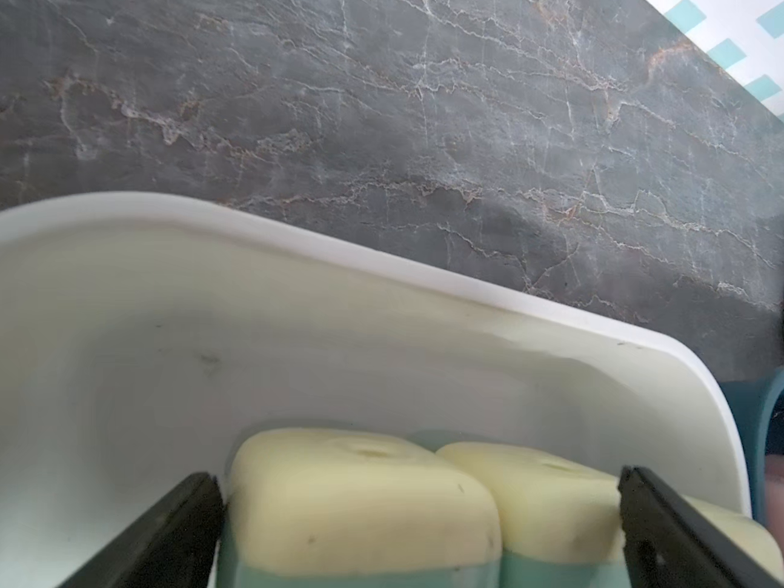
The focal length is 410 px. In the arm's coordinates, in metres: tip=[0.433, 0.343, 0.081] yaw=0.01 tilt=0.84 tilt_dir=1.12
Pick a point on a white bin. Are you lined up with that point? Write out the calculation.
White bin: at (71, 349)
Where the gripper would land if lowered vertically: (419, 505)
Gap right in the image ≈ -0.085 m
Gap up in the image ≈ 0.034 m
Image right, in the arm's axes = (cos(yaw), sin(yaw)) = (cos(0.01), sin(0.01)) = (1.000, 0.010)
Image up, in the arm's axes = (-sin(yaw), cos(yaw)) = (-0.010, 1.000)
Move = gap right * image right + gap up * image up = -0.085 * (1.000, 0.010) + 0.034 * (-0.010, 1.000) = (-0.085, 0.033) m
Goal = tip + move = (0.433, 0.343) + (-0.085, 0.033) = (0.348, 0.376) m
Length of the move = sqrt((-0.085)^2 + 0.033^2) = 0.091 m
Lined up (within 0.02 m)? 0.091 >= 0.02, so no
